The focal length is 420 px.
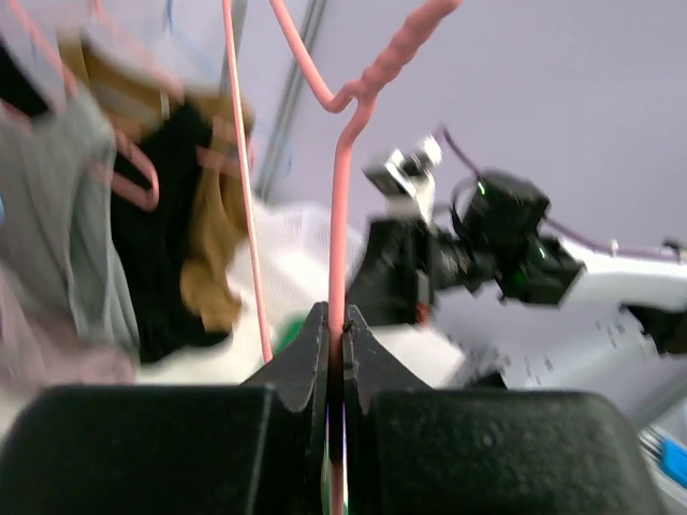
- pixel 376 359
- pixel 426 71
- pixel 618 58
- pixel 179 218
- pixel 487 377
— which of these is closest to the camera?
pixel 376 359

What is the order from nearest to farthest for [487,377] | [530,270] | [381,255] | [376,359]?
[376,359] < [381,255] < [530,270] < [487,377]

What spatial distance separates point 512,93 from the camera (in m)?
0.787

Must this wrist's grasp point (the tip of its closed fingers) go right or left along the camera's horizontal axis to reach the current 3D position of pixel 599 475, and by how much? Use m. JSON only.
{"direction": "right", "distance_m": 0.021}

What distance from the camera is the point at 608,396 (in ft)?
2.727

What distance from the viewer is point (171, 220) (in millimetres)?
556

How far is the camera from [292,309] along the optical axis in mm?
802

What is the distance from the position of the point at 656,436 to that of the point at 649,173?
56.7 centimetres

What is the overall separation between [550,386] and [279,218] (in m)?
0.588

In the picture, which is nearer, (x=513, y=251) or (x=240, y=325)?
(x=513, y=251)

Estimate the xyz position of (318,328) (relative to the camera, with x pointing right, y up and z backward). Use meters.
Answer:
(-0.007, -0.019, -0.116)

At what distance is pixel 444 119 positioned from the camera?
2.848 ft

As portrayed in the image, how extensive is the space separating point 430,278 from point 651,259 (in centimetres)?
30.3

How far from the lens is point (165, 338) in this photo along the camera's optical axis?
0.583m

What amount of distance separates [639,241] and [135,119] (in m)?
0.850

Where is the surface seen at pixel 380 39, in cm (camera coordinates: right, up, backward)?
(7.6, 47.8, -89.3)

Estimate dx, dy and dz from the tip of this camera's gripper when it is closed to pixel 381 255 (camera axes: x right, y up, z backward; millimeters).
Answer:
(35, 24, -230)

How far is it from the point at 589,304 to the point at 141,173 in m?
0.816

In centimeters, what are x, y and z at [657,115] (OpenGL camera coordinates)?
(51.5, 24.1, -68.2)

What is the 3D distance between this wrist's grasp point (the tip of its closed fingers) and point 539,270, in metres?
0.344

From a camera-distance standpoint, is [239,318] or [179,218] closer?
[179,218]

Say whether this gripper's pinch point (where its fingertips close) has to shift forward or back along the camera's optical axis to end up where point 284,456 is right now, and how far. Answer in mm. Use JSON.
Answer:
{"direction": "back", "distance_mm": 106}

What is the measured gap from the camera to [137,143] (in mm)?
487

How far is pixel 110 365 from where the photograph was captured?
1.695ft

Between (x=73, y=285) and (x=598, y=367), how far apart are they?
679mm

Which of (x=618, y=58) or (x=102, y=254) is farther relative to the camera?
(x=618, y=58)

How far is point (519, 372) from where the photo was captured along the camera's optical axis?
0.610 meters
